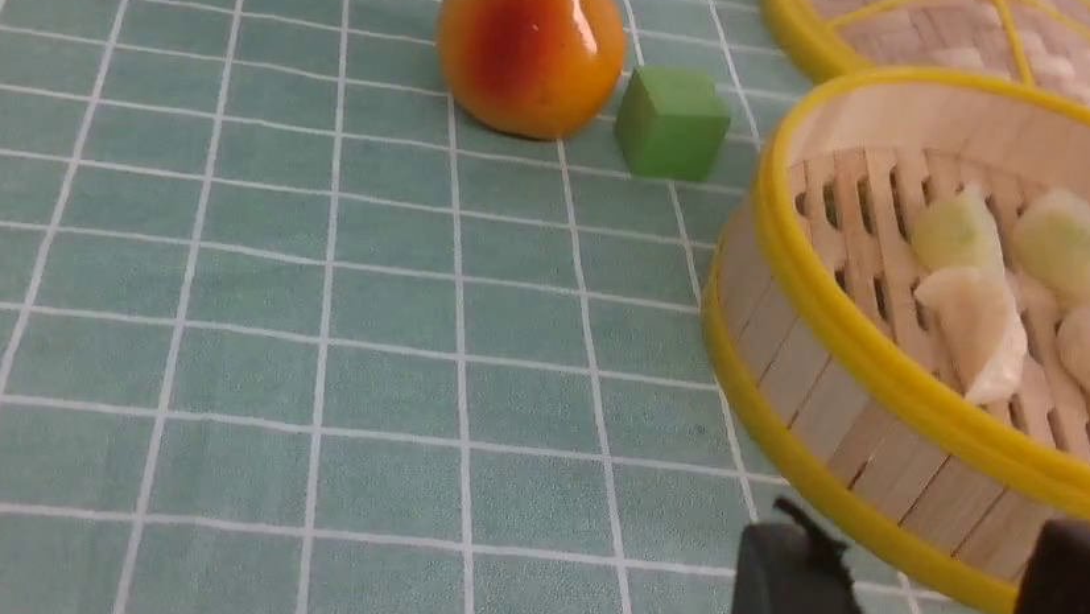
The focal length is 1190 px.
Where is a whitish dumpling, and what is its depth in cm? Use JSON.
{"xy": [966, 295], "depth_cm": 42.2}
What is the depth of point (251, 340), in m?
0.40
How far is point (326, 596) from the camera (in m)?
0.34
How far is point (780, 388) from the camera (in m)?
0.40
